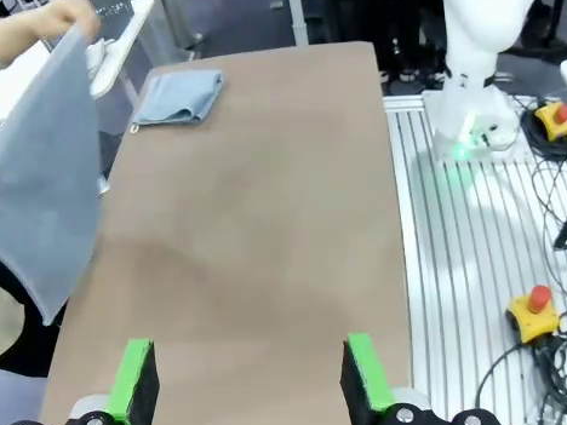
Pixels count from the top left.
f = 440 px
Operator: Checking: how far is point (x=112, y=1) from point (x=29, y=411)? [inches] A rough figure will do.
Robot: Best guess: 65 inches.
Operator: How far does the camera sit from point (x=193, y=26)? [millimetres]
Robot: Close to 3050 millimetres.
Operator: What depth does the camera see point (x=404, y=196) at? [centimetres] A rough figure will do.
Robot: Looks like 92 centimetres.
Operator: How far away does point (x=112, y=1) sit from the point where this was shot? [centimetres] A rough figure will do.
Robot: I'd estimate 131 centimetres.
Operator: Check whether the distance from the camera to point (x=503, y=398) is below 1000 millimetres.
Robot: yep
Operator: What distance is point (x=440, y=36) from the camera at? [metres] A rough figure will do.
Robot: 2.35 metres.
